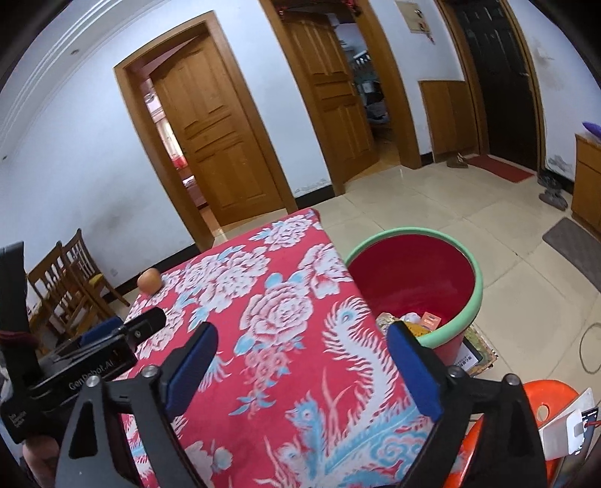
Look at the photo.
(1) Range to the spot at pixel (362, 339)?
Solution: 24.1 cm
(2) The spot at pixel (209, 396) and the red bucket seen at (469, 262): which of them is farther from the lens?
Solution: the red bucket seen at (469, 262)
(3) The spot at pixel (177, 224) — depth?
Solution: 182.8 cm
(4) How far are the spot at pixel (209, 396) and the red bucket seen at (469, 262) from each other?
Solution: 40.8 cm
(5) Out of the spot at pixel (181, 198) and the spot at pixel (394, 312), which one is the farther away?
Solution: the spot at pixel (181, 198)
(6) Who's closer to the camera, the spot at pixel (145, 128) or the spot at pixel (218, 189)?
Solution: the spot at pixel (145, 128)
